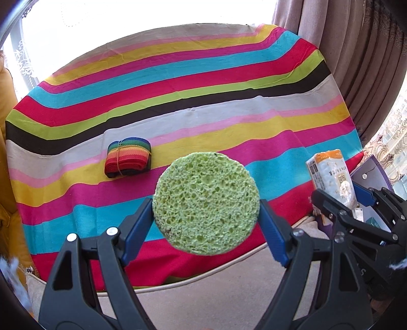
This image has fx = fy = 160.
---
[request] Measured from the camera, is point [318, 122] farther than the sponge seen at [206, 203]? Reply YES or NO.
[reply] YES.
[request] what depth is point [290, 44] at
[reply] ~34 cm.
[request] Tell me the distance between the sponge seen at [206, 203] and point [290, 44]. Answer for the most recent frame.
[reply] ~54 cm.
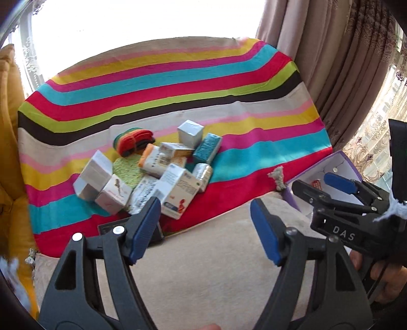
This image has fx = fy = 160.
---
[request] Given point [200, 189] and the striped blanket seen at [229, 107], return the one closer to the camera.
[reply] Point [200, 189].
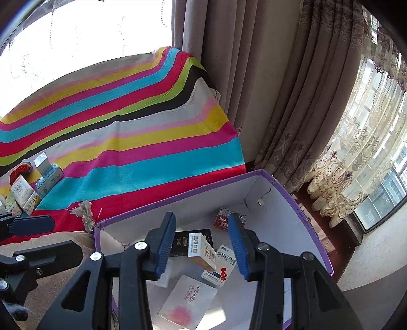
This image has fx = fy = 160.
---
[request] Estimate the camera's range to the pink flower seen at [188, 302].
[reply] ~18 cm.
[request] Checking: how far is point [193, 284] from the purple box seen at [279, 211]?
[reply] ~20 cm.
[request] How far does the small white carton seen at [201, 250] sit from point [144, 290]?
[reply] ~12 cm.
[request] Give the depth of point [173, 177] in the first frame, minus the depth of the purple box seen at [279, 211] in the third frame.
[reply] -16 cm.
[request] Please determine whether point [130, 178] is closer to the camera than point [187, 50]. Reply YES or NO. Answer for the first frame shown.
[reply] YES.
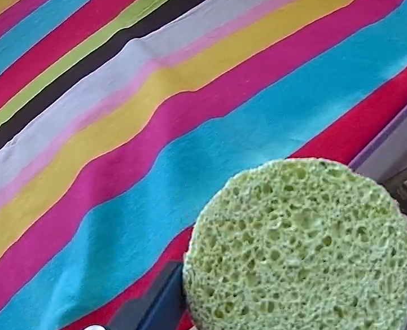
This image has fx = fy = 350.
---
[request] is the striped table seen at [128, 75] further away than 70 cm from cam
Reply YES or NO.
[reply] NO.
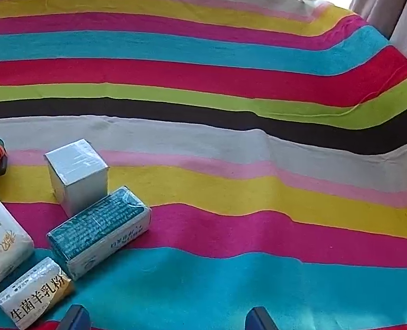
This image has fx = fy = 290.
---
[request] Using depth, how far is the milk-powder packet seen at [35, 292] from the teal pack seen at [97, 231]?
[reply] ~6 cm.
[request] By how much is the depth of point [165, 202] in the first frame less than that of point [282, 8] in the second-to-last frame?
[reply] 23 cm.
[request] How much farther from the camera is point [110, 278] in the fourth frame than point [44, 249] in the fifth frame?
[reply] 4 cm.
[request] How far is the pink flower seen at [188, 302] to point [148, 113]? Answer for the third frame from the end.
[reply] ~43 cm.
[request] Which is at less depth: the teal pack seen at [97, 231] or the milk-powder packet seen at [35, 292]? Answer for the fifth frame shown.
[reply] The milk-powder packet.
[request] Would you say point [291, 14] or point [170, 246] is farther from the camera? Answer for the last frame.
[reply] Point [291, 14].
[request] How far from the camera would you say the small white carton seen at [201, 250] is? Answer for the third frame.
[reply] ~17 cm.
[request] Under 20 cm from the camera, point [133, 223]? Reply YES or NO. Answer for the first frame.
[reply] YES.
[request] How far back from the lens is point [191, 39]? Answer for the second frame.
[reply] ~50 cm.
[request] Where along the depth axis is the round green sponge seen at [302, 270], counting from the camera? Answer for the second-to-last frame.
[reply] ~10 cm.
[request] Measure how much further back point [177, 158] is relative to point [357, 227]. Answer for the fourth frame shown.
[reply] ~15 cm.
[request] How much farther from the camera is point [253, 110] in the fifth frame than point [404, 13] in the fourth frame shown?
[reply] 11 cm.
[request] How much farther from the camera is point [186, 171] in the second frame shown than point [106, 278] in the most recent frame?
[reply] 4 cm.
